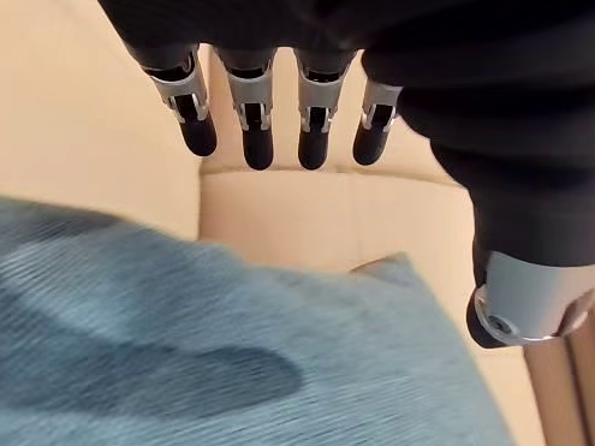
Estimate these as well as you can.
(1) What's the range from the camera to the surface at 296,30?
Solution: Maybe 75 mm.
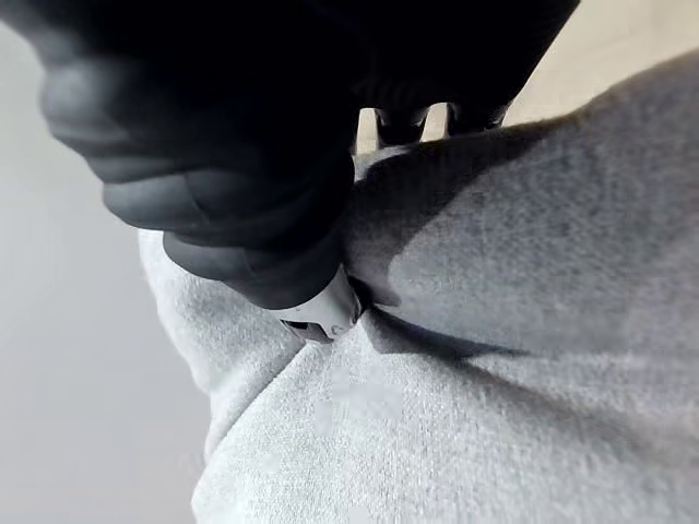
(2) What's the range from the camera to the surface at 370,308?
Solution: Maybe 106 mm.
